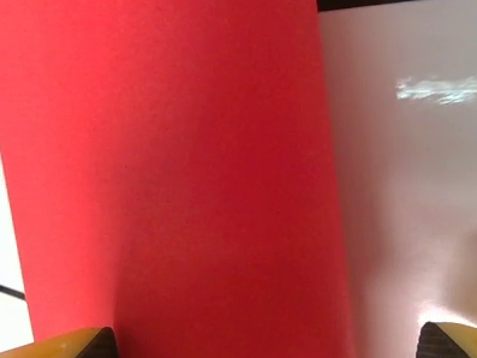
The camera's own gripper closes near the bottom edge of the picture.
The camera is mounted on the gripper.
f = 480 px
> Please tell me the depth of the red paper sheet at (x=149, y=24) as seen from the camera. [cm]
9.0 cm
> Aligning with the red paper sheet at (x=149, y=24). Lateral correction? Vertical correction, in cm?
Left 2.2 cm / up 5.8 cm
